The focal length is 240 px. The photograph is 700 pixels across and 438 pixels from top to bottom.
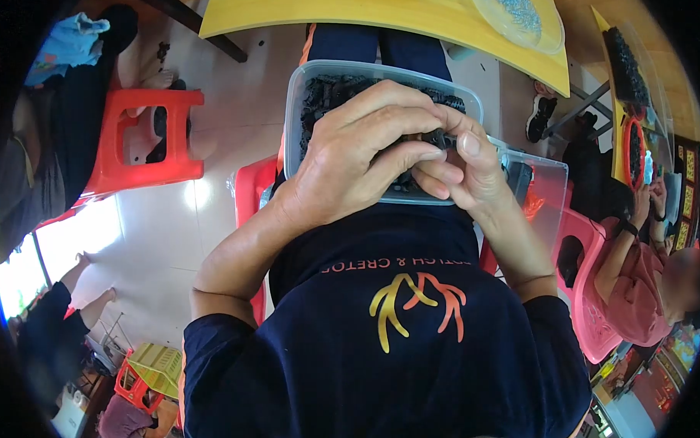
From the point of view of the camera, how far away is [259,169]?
1.112 ft

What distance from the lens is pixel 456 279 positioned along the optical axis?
0.641 feet

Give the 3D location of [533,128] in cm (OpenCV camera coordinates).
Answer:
(78.4, -39.9, 72.9)

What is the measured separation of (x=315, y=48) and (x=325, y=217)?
277mm

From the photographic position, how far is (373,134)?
0.134 meters

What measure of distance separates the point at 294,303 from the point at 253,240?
7.5cm

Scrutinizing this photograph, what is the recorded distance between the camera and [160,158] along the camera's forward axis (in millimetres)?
654

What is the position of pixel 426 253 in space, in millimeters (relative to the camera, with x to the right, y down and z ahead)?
(90, 41, 269)

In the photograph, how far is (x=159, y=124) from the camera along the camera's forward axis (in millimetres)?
647

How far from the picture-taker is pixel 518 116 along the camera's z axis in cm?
72.8

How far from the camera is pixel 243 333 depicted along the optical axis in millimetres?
183

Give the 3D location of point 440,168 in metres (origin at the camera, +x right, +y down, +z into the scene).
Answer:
(0.075, -0.042, 0.185)

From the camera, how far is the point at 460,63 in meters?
0.682

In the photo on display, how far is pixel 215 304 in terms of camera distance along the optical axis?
0.234m
